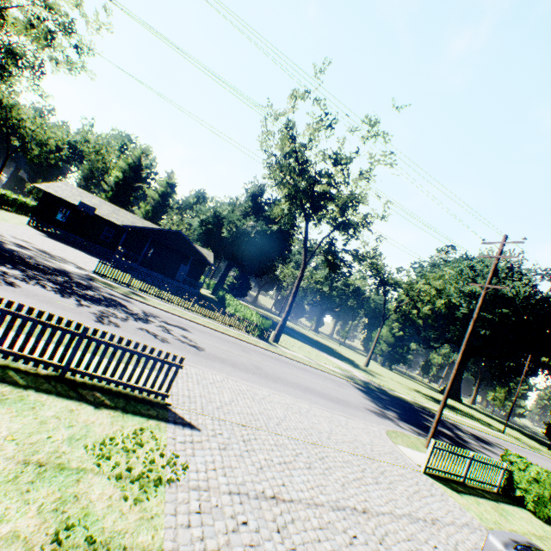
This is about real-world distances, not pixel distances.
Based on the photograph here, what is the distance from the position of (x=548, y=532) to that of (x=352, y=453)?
8466 mm

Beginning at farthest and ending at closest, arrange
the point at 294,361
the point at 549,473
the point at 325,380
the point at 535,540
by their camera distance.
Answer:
the point at 294,361 > the point at 325,380 > the point at 549,473 > the point at 535,540

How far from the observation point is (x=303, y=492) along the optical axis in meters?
6.14

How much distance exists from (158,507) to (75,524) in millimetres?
1145

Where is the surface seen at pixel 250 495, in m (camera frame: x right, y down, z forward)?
(-0.49, 4.26, 5.34)

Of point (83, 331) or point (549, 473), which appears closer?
point (83, 331)

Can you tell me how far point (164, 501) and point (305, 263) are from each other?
24.9 metres

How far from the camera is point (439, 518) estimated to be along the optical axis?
25.3 feet

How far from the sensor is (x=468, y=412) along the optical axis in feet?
163

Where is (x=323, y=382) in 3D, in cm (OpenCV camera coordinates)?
(325, 730, 1877)

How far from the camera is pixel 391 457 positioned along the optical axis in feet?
34.9

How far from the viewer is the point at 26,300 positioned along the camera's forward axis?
32.3 ft

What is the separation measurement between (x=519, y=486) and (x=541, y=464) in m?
22.8

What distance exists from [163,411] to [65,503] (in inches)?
125

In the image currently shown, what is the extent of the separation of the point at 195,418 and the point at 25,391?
3.62 metres

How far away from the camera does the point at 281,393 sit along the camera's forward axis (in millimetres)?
12273

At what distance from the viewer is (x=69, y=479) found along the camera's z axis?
13.2 feet

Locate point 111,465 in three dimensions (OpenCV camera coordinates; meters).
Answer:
(-2.74, 3.17, 4.60)

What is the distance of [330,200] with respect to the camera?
85.5 feet

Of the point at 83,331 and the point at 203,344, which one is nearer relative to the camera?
the point at 83,331

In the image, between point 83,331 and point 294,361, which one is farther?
point 294,361

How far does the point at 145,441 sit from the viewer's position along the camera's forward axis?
5410 millimetres

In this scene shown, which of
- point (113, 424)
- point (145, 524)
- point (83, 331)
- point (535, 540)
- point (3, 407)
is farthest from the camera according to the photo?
point (535, 540)
